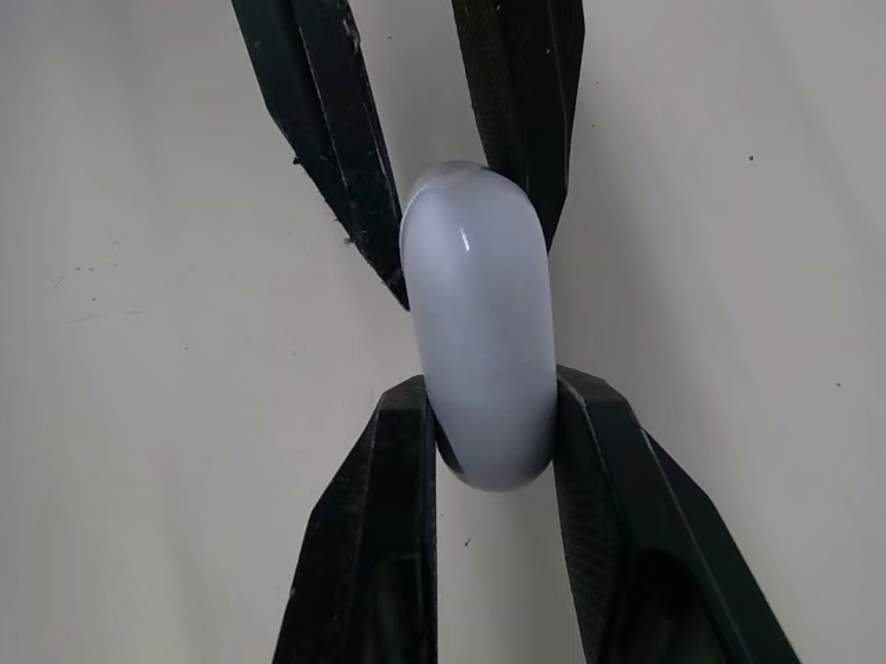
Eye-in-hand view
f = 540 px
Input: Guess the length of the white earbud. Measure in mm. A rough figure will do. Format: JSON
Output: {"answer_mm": 50}
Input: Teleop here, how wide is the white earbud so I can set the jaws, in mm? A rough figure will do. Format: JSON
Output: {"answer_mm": 20}
